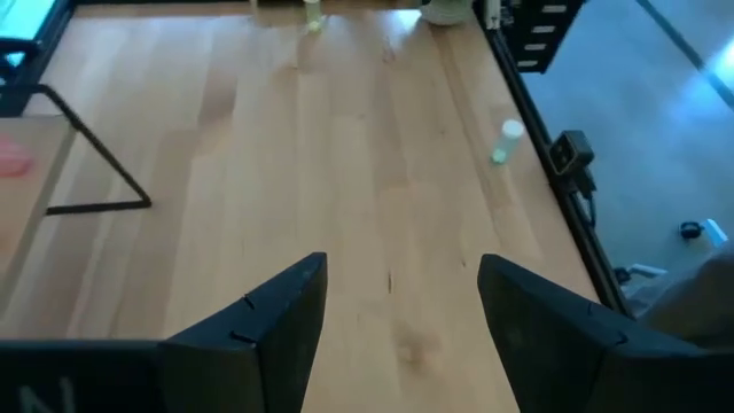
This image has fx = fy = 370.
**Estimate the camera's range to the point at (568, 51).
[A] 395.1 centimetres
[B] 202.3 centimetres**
B

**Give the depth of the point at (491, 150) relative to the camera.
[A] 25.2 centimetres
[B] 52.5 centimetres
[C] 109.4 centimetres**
B

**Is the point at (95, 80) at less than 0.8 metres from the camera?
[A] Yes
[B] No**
A

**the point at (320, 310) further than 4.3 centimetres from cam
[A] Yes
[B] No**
A

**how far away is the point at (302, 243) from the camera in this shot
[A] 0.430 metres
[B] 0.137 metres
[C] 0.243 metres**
A

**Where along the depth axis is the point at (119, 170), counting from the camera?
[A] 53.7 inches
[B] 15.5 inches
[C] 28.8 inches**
B

